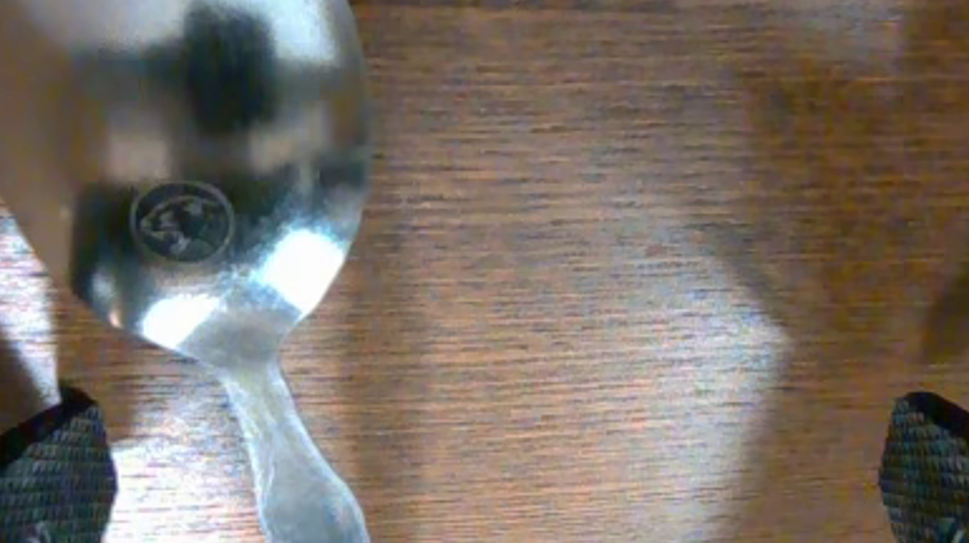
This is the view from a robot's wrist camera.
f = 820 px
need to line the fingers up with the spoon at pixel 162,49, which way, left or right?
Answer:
left
